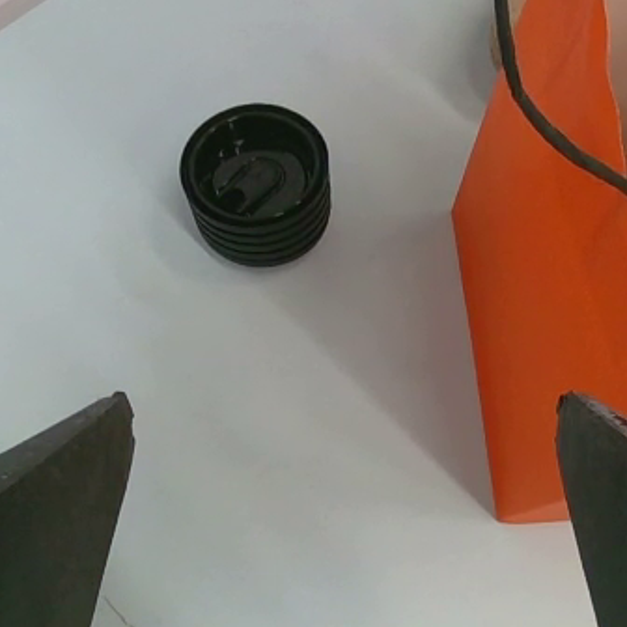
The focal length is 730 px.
How far should I advance the hand so its fingertips are level with the black lid, in cm? A rough figure will do. Digits only. Answer: 30
what sideways move puts the gripper in line with the black lid, in cm? A rough figure will do. Answer: 6 left
